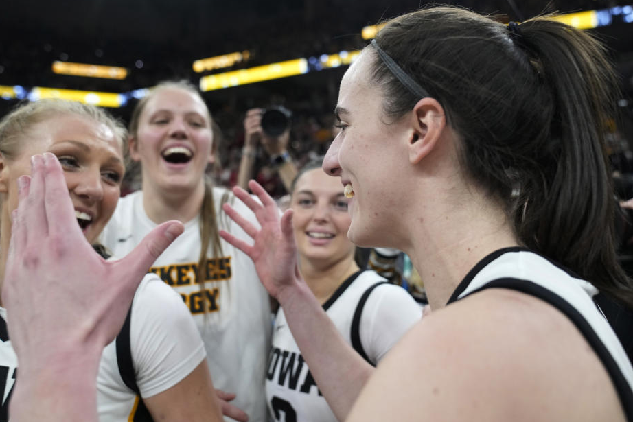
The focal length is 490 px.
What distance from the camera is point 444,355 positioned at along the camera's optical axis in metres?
0.60

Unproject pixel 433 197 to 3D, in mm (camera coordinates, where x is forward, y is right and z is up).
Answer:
(934, 223, 26)

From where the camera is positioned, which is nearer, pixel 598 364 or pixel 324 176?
pixel 598 364

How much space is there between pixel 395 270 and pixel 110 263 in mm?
1795

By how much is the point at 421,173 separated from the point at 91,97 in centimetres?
1641

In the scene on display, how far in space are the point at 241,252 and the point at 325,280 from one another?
343 millimetres

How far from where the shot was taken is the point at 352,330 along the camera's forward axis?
1.57 m

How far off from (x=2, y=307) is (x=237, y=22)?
15.4 meters

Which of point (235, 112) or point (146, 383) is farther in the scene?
point (235, 112)

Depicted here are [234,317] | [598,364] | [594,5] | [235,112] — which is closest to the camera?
[598,364]

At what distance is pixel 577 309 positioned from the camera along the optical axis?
660mm

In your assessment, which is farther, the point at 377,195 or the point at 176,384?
the point at 176,384

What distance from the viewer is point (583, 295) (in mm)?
718

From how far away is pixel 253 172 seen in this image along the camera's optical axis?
9.47 feet

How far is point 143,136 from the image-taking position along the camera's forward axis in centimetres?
212

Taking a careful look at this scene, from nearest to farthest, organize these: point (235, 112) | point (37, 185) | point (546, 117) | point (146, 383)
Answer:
1. point (37, 185)
2. point (546, 117)
3. point (146, 383)
4. point (235, 112)

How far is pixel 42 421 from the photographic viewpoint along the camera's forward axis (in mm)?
660

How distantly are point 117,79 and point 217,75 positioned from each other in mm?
3933

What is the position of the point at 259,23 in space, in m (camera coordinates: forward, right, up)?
(15.12, -1.77, 5.79)

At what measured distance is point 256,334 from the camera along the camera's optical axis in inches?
70.5

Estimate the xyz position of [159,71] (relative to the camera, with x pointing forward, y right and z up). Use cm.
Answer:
(1567, -502, 446)

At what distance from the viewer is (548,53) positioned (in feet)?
3.11

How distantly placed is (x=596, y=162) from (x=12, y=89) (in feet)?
52.5
